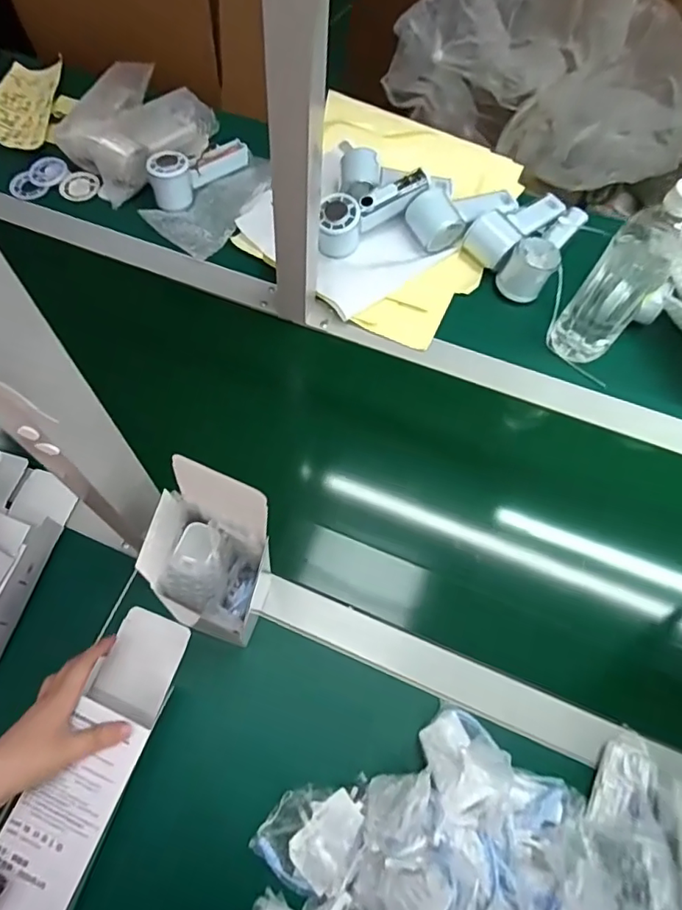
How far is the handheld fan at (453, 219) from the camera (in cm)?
69.6
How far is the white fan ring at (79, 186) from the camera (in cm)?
78.9
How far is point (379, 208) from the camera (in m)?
0.672
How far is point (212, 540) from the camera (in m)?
0.375
